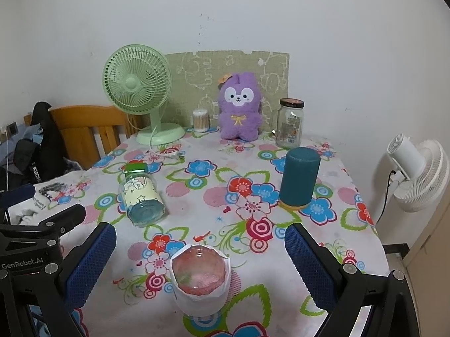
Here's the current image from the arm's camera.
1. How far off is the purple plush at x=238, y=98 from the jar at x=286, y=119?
Roughly 161 mm.
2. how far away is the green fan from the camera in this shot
Roughly 504 mm.
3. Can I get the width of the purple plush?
Roughly 127 mm.
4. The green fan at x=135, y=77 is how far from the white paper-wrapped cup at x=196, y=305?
Roughly 539 mm.
